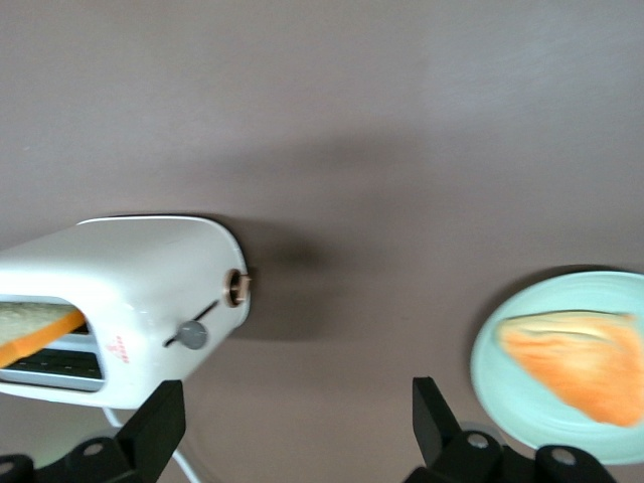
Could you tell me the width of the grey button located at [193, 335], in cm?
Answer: Around 2.2 cm
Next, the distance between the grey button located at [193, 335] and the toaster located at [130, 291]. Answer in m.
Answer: Around 0.057 m
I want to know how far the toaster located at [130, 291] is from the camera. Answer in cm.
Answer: Around 27.8 cm
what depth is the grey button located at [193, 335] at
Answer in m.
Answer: Around 0.298 m
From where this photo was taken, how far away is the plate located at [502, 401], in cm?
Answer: Around 38.8 cm
